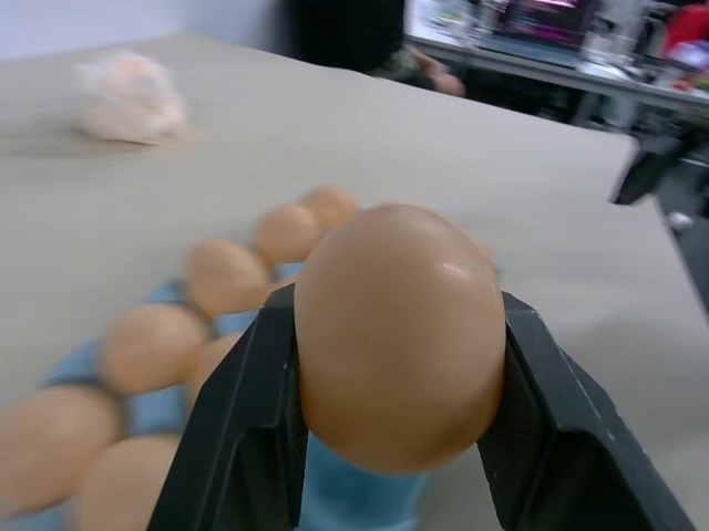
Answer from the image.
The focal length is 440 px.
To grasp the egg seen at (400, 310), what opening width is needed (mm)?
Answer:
34 mm
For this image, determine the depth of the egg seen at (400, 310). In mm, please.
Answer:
67 mm
